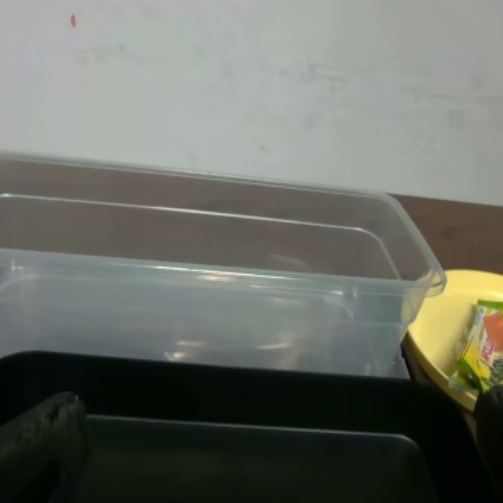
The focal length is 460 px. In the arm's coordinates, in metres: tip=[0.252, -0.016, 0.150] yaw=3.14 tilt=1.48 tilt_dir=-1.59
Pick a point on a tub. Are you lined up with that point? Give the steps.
Tub: at (150, 266)
Going straight down, the gripper lands: below the image
Gap right in the image ≈ -0.056 m
Gap up in the image ≈ 0.133 m
Image right, in the arm's axes = (cos(yaw), sin(yaw)) = (cos(3.14), sin(3.14)) = (-1.000, 0.002)
Image up, in the arm's axes = (-sin(yaw), cos(yaw)) = (-0.002, -1.000)
Move = gap right · image right + gap up · image up = -0.056 · (-1.000, 0.002) + 0.133 · (-0.002, -1.000) = (0.056, -0.133) m
Target = tip + move = (0.252, -0.016) + (0.056, -0.133) = (0.308, -0.149) m
Length of the move = √(0.056² + (-0.133)²) = 0.144 m
Lined up (within 0.02 m)? 0.144 ≥ 0.02, so no
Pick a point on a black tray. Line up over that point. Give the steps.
Black tray: at (234, 405)
Going straight down, the gripper lands: below the image
Gap right in the image ≈ -0.002 m
Gap up in the image ≈ 0.122 m
Image right, in the arm's axes = (cos(yaw), sin(yaw)) = (cos(3.14), sin(3.14)) = (-1.000, 0.002)
Image up, in the arm's axes = (-sin(yaw), cos(yaw)) = (-0.002, -1.000)
Move = gap right · image right + gap up · image up = -0.002 · (-1.000, 0.002) + 0.122 · (-0.002, -1.000) = (0.002, -0.122) m
Target = tip + move = (0.252, -0.016) + (0.002, -0.122) = (0.254, -0.138) m
Length of the move = √(0.002² + (-0.122)²) = 0.122 m
Already lined up (within 0.02 m)? 0.122 ≥ 0.02, so no
